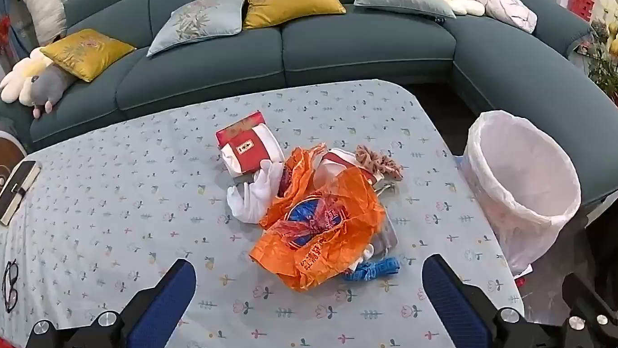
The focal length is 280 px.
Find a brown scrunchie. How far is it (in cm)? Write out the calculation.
Pixel: (374, 162)
Endpoints: (355, 153), (401, 174)
Size in the image = sqrt((401 - 355)^2 + (174 - 153)^2) = 51 px
True size ≈ 7.3 cm
Depth = focal length * true size / size in the image = 280 * 7.3 / 51 = 40.1 cm
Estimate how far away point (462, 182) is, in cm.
38.3
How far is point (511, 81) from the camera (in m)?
0.67
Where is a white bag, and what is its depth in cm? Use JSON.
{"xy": [522, 178], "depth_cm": 48.1}
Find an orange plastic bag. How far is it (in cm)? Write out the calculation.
Pixel: (306, 251)
Endpoints: (280, 277), (368, 184)
Size in the image = sqrt((368 - 280)^2 + (277 - 184)^2) = 128 px
True size ≈ 13.8 cm
Depth = focal length * true size / size in the image = 280 * 13.8 / 128 = 30.2 cm
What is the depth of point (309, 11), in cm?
99.3
